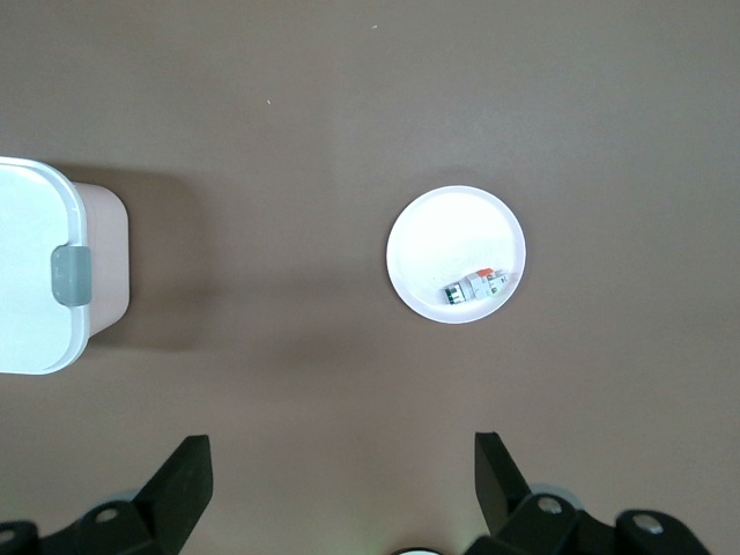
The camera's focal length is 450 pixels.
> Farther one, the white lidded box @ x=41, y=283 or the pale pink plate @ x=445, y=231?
The farther one is the pale pink plate.
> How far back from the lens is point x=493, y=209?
59.2cm from the camera.
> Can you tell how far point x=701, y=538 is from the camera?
66.9cm or so.
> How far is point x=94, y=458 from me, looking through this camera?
Roughly 68.4cm.
